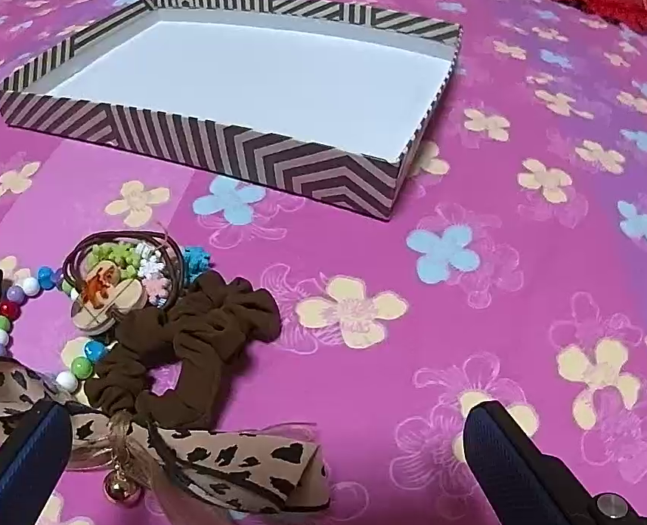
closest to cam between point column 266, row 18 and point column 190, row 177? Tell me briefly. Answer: Point column 190, row 177 is closest.
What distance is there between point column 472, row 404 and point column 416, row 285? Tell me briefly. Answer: Looks like 6.1 centimeters.
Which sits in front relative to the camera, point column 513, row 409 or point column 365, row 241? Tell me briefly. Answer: Point column 513, row 409 is nearer.
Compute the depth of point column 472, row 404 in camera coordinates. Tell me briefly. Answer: Close to 17.0 centimeters.
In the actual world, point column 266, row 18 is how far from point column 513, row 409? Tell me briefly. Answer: Around 39.2 centimeters, point to point.
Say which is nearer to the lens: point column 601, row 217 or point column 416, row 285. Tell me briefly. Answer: Point column 416, row 285 is in front.
